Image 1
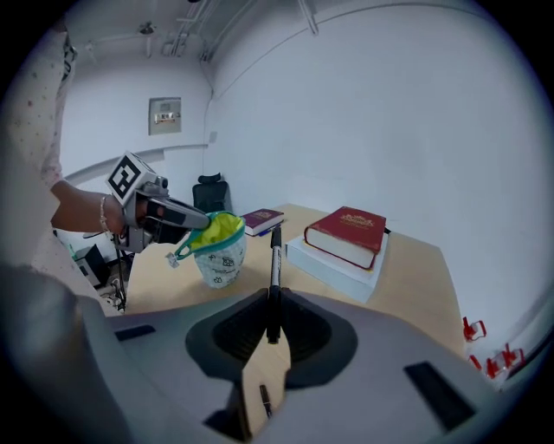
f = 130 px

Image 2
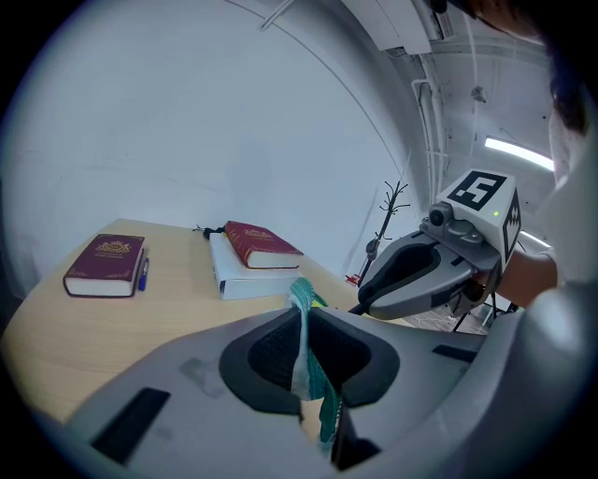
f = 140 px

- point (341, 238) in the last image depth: 144 cm
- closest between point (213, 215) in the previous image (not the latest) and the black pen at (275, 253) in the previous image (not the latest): the black pen at (275, 253) in the previous image (not the latest)
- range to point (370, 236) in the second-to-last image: 27 cm
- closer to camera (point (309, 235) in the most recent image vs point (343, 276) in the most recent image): point (309, 235) in the most recent image
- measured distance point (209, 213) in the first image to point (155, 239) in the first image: 13 cm
